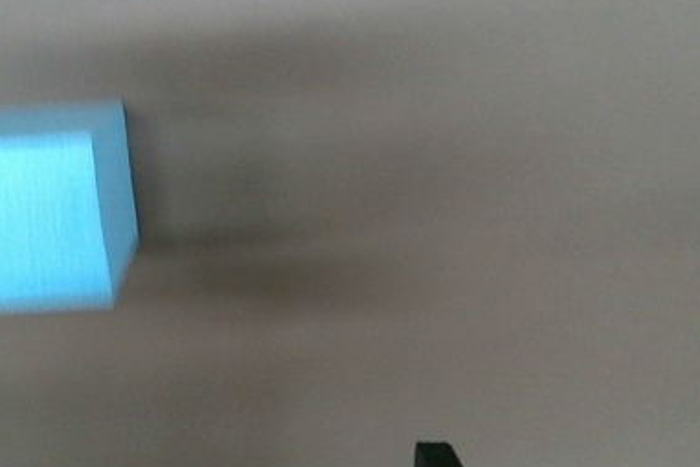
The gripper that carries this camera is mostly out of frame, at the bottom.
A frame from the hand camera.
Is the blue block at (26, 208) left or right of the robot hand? Left, as far as I can tell.
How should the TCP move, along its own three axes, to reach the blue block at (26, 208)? Move the gripper 6.0 cm to the left, 5.0 cm up and 6.1 cm forward.
